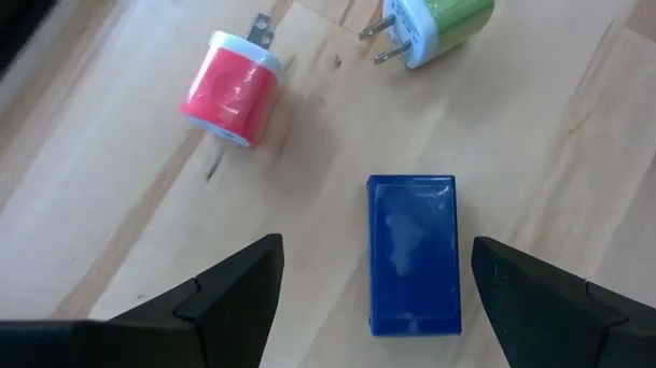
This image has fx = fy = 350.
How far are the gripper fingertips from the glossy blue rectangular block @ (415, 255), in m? 0.023 m in a straight line.
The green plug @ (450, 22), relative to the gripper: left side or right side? Right, I think.
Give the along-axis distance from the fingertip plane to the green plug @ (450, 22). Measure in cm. 5.2 cm in the pointing direction.
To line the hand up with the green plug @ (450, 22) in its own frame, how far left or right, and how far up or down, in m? To line the gripper up with the green plug @ (450, 22) in its own frame, it should move 0.030 m to the right and 0.073 m up.
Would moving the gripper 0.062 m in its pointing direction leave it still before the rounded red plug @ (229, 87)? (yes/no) No
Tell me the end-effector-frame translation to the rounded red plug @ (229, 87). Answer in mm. The gripper should go 52 mm to the left, 49 mm up and 35 mm forward.
